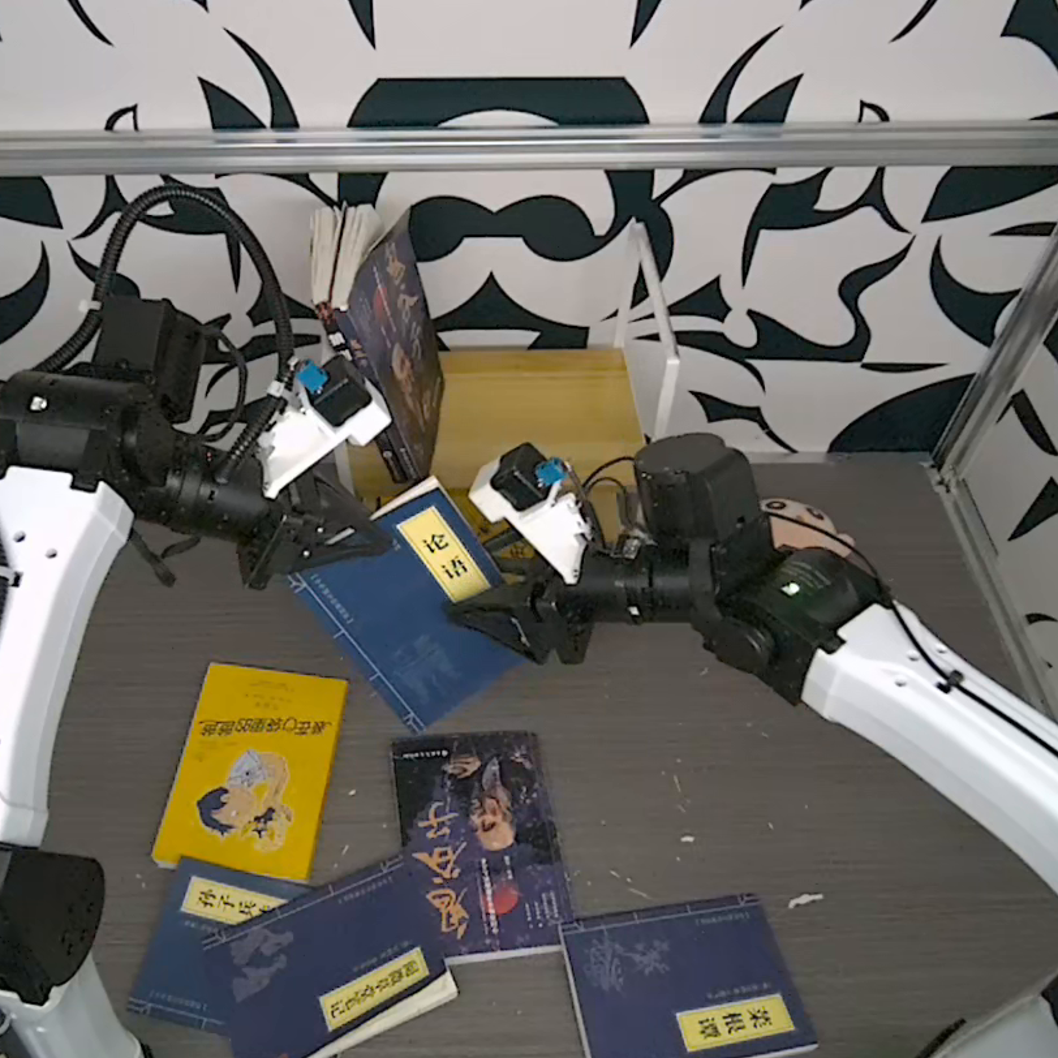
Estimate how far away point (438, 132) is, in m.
0.962
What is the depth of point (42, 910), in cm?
47.0
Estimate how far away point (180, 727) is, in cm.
97.7
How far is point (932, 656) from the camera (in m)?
0.525
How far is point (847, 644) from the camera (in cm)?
53.6
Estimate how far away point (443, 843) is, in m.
0.908
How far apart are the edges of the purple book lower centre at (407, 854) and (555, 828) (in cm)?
14.0
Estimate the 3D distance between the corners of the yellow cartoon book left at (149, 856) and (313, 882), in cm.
15.1
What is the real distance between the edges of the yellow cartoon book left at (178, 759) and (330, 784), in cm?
14.9
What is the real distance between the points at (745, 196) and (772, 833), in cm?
64.3
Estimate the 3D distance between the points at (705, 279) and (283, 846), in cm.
75.3
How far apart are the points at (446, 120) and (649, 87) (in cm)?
19.5
